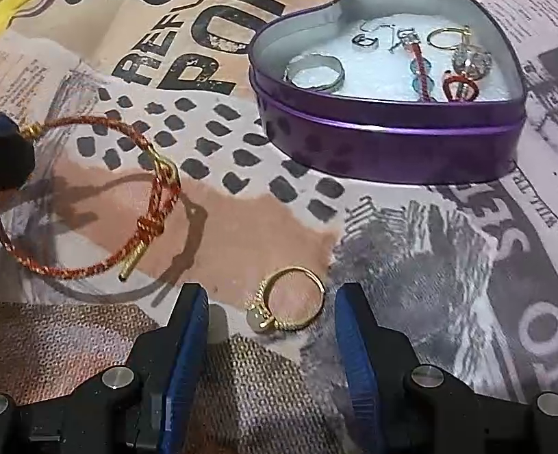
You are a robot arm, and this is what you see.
(1) Guess how far the spot at pixel (x=304, y=452) is from the lens.
Solution: about 10 cm
(2) Guess how far the spot at pixel (x=346, y=324) is from the lens.
Solution: about 11 cm
(3) Guess how far the spot at pixel (x=54, y=236) is from the lens.
Solution: about 14 cm
(4) Guess how far the spot at pixel (x=191, y=15) is from the lens.
Solution: about 20 cm
(5) Guess how far the spot at pixel (x=356, y=273) is from the lens.
Solution: about 13 cm
(6) Guess how far the spot at pixel (x=29, y=393) is from the lens.
Solution: about 11 cm
